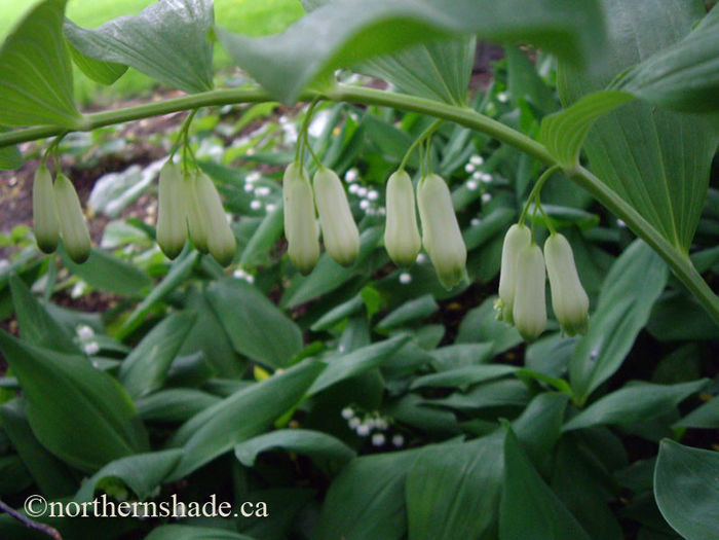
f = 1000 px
Input: Test: the flower bud seen at column 441, row 230 width greater than 2 centimeters? True or false?
Output: false
Input: How far off is the flower bud seen at column 441, row 230 from whoever took this picture? Give it in cm.
Output: 18.5 centimeters
Input: The thin green stalk seen at column 537, row 190 is how far from the camera? Give it in cm.
Output: 18.0 centimeters
Input: Estimate the true distance between the flower bud seen at column 441, row 230 and the thin green stalk seen at column 537, row 190. Give it in cm.
Output: 1.9 centimeters
